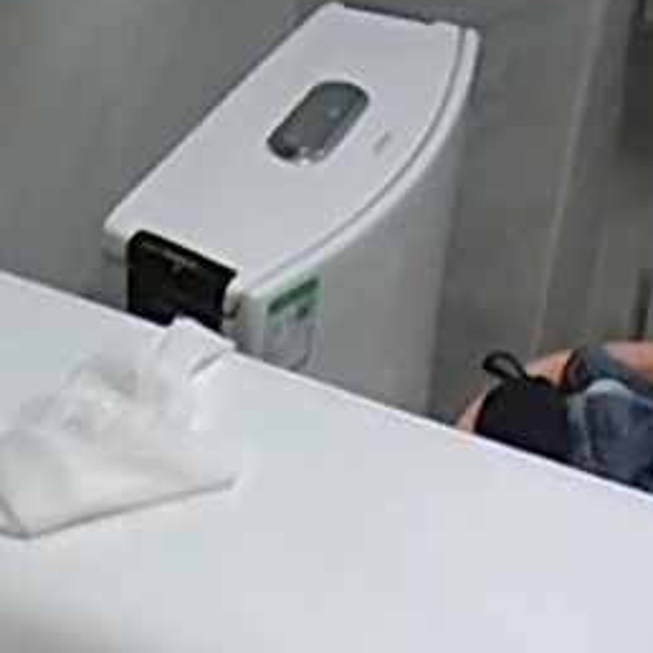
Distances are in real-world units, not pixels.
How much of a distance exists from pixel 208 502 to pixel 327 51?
1.648ft

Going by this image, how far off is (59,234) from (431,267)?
18.61 inches

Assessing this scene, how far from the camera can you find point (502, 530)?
731mm

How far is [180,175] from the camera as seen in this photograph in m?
0.98

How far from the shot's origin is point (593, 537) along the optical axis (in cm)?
73.2

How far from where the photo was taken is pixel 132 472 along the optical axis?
71.4 centimetres

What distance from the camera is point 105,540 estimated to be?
27.41 inches

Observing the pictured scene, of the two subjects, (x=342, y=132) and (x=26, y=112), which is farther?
(x=342, y=132)

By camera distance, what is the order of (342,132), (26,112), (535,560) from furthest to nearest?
(342,132) → (26,112) → (535,560)

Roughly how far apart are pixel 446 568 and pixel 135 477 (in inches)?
5.61

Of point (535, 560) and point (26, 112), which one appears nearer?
point (535, 560)

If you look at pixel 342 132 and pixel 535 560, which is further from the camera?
pixel 342 132

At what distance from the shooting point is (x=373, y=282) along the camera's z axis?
51.35 inches

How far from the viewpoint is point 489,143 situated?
4.569ft

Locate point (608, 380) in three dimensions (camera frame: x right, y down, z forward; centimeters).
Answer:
(20.0, 3.8, 114.3)

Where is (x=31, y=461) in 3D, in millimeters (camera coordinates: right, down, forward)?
(-130, 59, 715)

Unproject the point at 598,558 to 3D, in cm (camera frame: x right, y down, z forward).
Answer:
(12.1, 10.2, 72.7)

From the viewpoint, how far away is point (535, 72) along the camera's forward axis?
1.33 m

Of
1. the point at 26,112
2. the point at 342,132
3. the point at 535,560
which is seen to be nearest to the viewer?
the point at 535,560

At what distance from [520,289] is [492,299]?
2.9cm

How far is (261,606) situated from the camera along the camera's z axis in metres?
0.69

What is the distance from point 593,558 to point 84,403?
23.8 centimetres
